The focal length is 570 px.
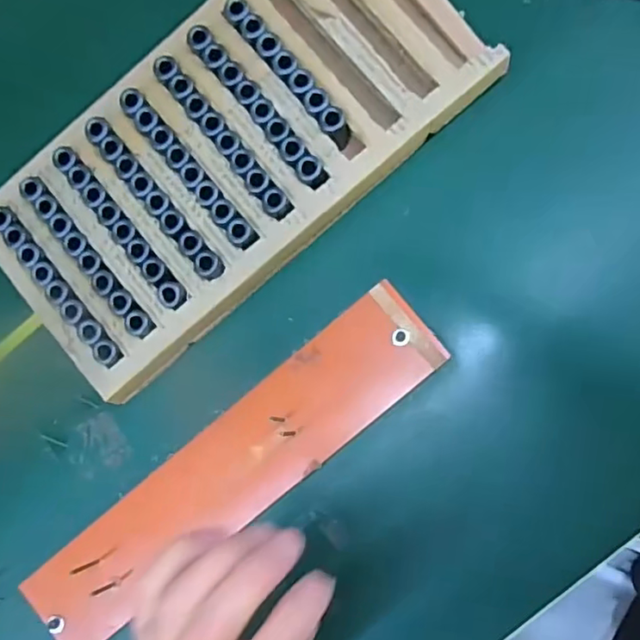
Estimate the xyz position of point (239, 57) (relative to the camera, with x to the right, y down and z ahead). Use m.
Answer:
(-0.054, -0.173, 0.435)

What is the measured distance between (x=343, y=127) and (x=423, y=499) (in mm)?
262

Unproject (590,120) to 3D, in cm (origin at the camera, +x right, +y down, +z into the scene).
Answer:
(19.9, -14.0, 44.4)

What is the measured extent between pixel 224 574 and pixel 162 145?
1.013ft

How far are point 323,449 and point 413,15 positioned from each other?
1.011ft

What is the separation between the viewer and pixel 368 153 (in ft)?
1.352

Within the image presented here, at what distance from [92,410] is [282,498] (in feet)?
0.527

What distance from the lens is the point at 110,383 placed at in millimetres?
402

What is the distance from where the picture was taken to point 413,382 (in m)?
0.389

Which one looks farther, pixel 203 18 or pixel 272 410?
pixel 203 18

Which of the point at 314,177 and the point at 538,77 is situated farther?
the point at 538,77

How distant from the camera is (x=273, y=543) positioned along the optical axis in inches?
9.39

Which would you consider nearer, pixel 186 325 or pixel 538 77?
pixel 186 325

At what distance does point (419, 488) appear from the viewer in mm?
384

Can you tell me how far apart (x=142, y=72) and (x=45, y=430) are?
0.270 m

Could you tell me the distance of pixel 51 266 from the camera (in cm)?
42.5

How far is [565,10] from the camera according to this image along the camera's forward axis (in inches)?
17.37

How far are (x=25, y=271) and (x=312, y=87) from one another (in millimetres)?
239

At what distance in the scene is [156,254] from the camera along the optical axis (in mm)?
413

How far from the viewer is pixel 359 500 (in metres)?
0.381

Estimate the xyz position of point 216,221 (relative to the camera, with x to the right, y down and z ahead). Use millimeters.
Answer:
(-70, -62, 412)
